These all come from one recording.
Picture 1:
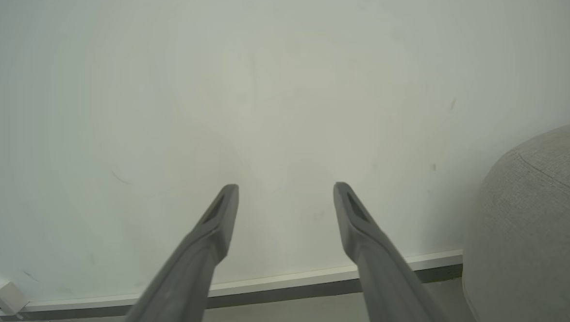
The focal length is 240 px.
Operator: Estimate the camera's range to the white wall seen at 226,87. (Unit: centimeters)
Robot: 34.6 cm
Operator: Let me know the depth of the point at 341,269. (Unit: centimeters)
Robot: 45.9 cm
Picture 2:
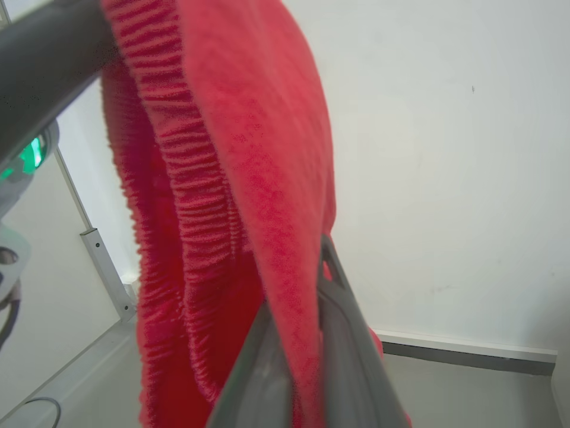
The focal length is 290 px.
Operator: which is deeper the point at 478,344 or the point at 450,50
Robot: the point at 478,344
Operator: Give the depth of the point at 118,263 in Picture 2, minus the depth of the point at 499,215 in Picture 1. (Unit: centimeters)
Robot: 69.3 cm
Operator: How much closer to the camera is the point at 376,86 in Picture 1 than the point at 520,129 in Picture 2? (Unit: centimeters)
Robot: 9.0 cm
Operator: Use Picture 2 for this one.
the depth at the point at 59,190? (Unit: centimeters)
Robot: 78.0 cm
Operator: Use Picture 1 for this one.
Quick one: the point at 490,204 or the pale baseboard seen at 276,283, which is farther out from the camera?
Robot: the pale baseboard seen at 276,283
